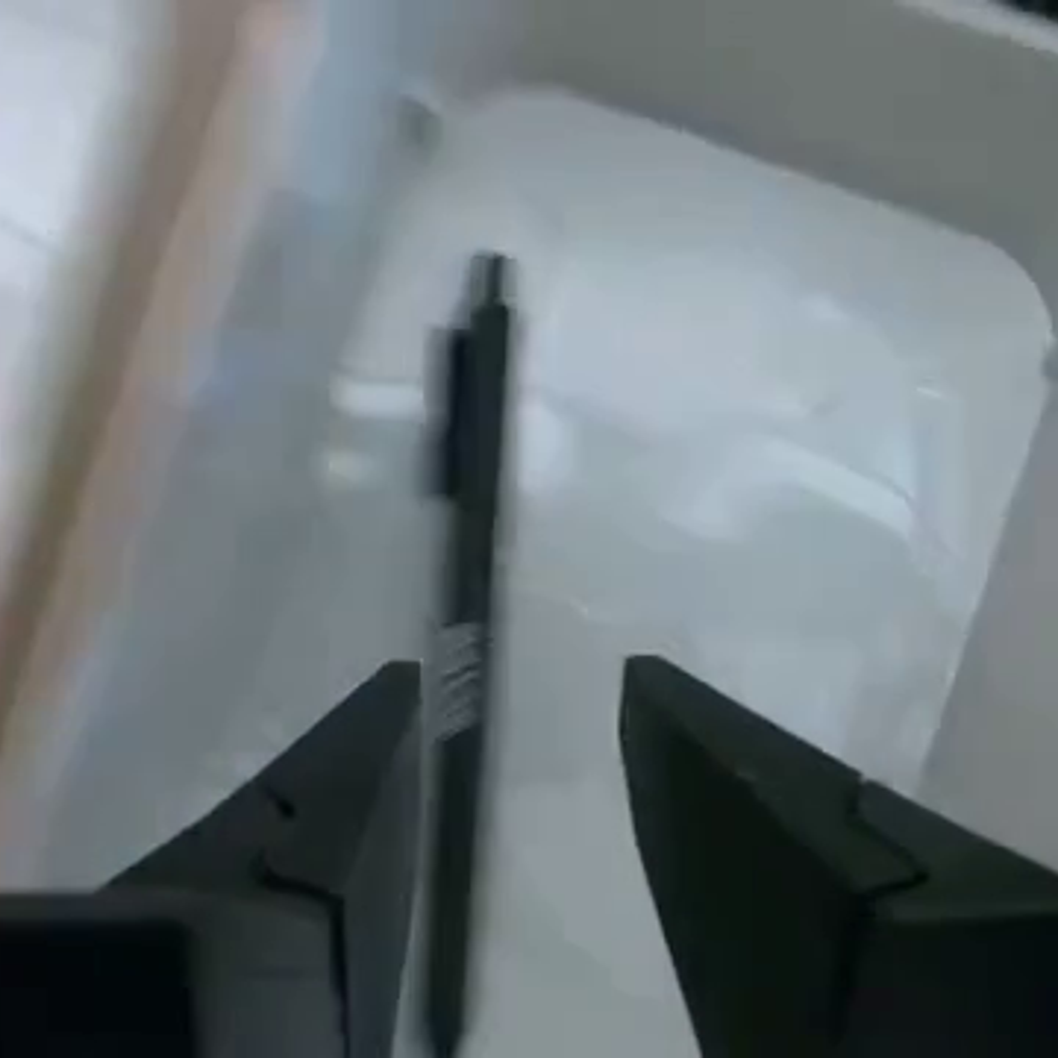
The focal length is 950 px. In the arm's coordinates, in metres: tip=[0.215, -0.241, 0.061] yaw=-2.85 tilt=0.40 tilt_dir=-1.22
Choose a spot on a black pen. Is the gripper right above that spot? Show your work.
Black pen: at (465, 559)
Spot straight below the gripper: (492, 650)
Offset right in the picture ≈ -0.004 m
Offset up in the picture ≈ 0.017 m
Picture right, in the arm's axes = (cos(yaw), sin(yaw)) = (cos(-2.85), sin(-2.85)) = (-0.958, -0.287)
Picture up, in the arm's axes = (-sin(yaw), cos(yaw)) = (0.287, -0.958)
Move = offset right · picture right + offset up · picture up = -0.004 · (-0.958, -0.287) + 0.017 · (0.287, -0.958) = (0.009, -0.015) m
New position = tip + move = (0.215, -0.241) + (0.009, -0.015) = (0.224, -0.256) m
Length of the move = √(0.009² + (-0.015)²) = 0.017 m
Lined up (within 0.02 m)? 0.017 < 0.02, so yes
